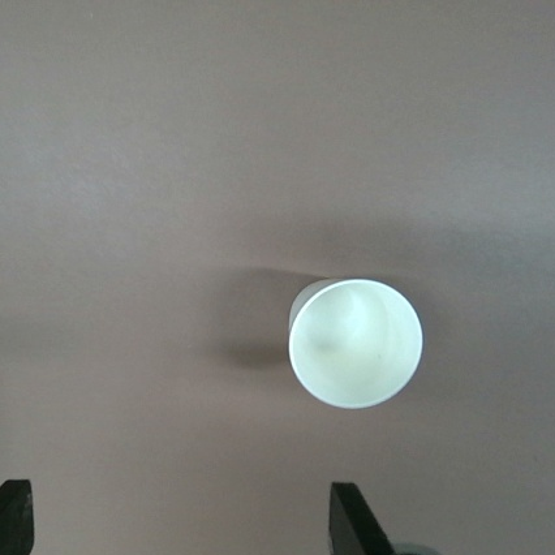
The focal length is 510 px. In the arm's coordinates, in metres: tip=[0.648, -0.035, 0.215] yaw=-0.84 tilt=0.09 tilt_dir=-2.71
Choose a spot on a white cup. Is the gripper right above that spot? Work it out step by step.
White cup: at (355, 343)
Going straight down, the gripper lands at: (206, 350)
Offset right in the image ~ 0.109 m
Offset up in the image ~ 0.007 m
Image right, in the arm's axes = (cos(yaw), sin(yaw)) = (cos(-0.84), sin(-0.84)) = (0.667, -0.745)
Image up, in the arm's axes = (-sin(yaw), cos(yaw)) = (0.745, 0.667)
Move = offset right * image right + offset up * image up = 0.109 * (0.667, -0.745) + 0.007 * (0.745, 0.667) = (0.078, -0.077) m
Target = tip + move = (0.648, -0.035) + (0.078, -0.077) = (0.726, -0.112) m
Distance to move = sqrt(0.078**2 + (-0.077)**2) = 0.110 m
Lined up (within 0.02 m)? 0.110 >= 0.02, so no
